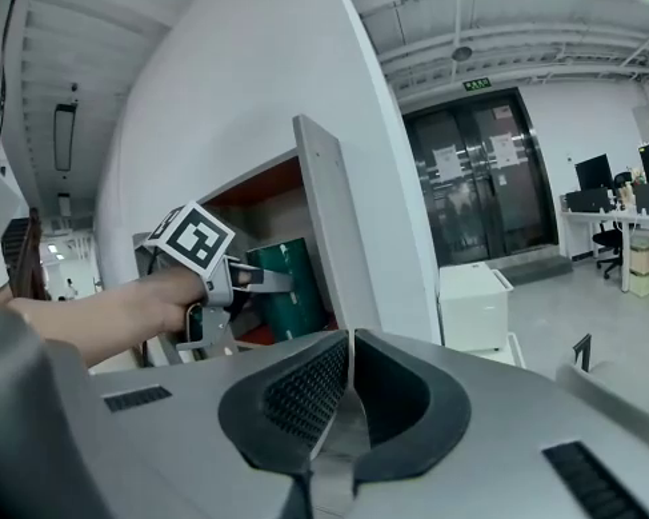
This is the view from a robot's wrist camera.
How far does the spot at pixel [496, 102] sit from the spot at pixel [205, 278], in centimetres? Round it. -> 354 centimetres.
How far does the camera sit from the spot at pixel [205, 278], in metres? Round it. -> 0.21 metres.
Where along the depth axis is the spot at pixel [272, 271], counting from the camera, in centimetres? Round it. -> 31 centimetres.
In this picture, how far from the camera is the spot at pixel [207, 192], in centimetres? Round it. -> 55 centimetres.
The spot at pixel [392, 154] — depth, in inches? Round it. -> 12 inches.
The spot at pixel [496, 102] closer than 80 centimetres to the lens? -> Nope.
